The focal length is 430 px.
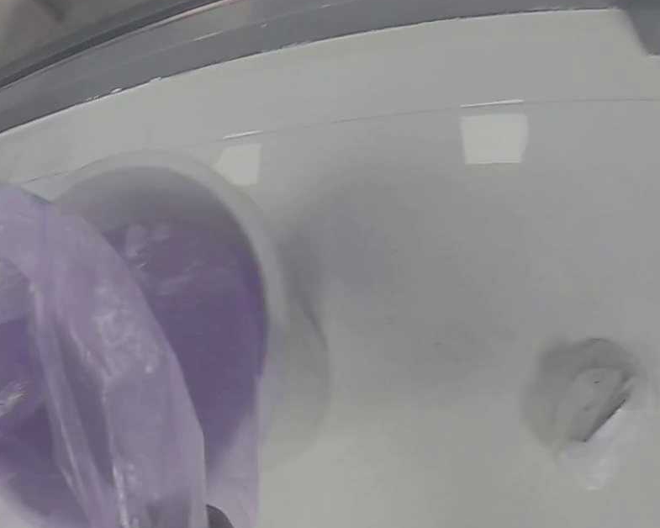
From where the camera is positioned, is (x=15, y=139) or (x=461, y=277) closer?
(x=461, y=277)

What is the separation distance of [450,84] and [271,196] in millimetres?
244

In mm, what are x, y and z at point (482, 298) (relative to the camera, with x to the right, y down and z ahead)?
(141, 31, 411)

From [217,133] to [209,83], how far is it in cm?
9.6

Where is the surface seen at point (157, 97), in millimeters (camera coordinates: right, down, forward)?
(-242, -252, 587)

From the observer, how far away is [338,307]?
1.422 feet

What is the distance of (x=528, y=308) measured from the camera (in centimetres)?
40.0

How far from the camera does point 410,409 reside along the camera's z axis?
1.270ft

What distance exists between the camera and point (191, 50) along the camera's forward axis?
0.570m

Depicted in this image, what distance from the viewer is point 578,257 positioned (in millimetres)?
406

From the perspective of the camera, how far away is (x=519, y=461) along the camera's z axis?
35.5 centimetres

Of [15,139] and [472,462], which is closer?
[472,462]

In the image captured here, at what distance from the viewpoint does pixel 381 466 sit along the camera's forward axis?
0.374m

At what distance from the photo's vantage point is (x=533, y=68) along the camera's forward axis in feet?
1.588

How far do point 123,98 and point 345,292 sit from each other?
0.471 metres

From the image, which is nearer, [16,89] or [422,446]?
[422,446]

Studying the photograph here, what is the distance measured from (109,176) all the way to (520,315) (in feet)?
1.180

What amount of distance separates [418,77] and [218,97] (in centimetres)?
25.9

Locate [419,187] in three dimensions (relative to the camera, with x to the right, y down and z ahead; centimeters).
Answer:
(9.4, -7.7, 46.1)

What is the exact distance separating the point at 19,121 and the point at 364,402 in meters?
0.776

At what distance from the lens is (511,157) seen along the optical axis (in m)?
0.454
